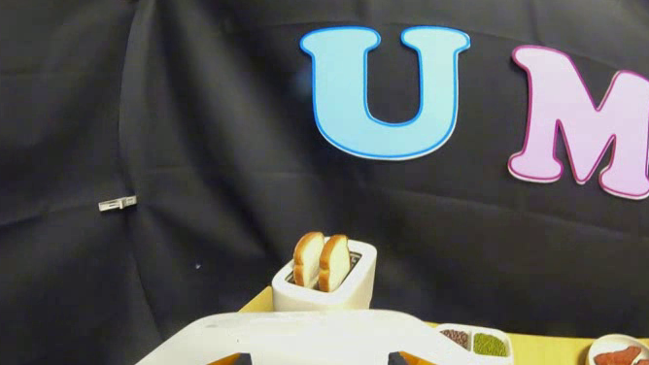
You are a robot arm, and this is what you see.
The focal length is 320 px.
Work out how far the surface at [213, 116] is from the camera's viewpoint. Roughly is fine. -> ~686 mm
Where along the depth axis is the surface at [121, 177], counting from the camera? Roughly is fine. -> ~709 mm
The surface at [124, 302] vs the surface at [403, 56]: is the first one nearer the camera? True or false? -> False
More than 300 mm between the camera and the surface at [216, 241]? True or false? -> True
